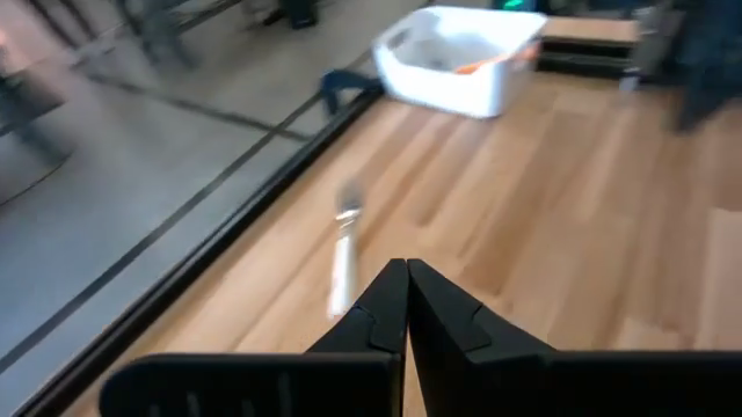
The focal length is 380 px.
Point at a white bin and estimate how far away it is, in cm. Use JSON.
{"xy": [444, 38], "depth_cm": 59.3}
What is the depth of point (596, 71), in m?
0.510
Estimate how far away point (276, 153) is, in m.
2.132
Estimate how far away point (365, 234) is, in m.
0.396
